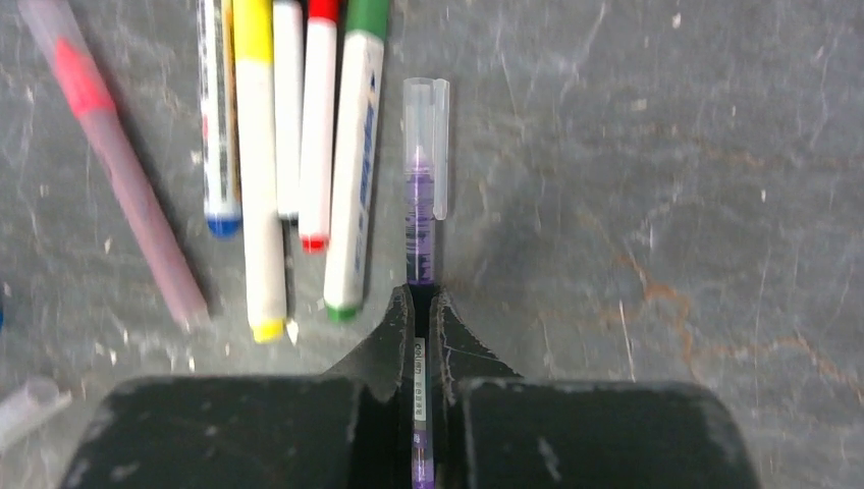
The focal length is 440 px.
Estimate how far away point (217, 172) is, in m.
0.143
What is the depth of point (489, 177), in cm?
14.8
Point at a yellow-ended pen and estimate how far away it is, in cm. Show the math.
Pixel: (262, 204)
Edge pixels: (241, 171), (275, 169)
Apparent size = sqrt((275 - 241)^2 + (171 - 169)^2) = 34 px
Real size: about 1.1 cm
Depth = focal length * real size / apparent size = 440 * 1.1 / 34 = 14.2 cm
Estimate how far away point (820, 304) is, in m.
0.146
